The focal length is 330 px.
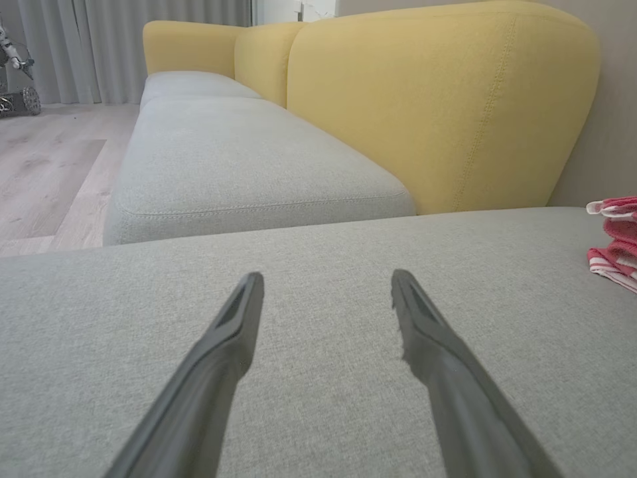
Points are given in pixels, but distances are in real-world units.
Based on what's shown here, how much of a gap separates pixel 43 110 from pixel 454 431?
11.576 ft

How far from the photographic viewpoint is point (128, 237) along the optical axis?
474 millimetres

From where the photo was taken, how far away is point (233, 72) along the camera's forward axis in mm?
2465

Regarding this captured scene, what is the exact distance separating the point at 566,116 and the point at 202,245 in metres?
0.69

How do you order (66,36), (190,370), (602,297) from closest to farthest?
1. (190,370)
2. (602,297)
3. (66,36)

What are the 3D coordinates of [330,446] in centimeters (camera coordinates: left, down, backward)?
(-0.6, 10.7, -16.0)

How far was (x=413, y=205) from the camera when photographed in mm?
676

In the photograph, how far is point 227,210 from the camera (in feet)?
1.68

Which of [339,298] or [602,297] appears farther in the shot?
[602,297]

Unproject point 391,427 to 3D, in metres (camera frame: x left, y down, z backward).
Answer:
(-0.040, 0.103, -0.170)

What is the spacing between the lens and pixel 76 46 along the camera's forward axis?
2.76 metres

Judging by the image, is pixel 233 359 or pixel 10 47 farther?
pixel 10 47

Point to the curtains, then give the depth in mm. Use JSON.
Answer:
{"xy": [100, 46], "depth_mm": 2830}

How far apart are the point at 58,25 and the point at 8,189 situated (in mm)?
2265

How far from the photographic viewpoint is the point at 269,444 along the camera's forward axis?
0.16 m

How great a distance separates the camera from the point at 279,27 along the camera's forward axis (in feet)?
5.22

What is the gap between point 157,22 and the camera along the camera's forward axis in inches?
92.61

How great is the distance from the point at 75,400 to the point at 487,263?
347 millimetres
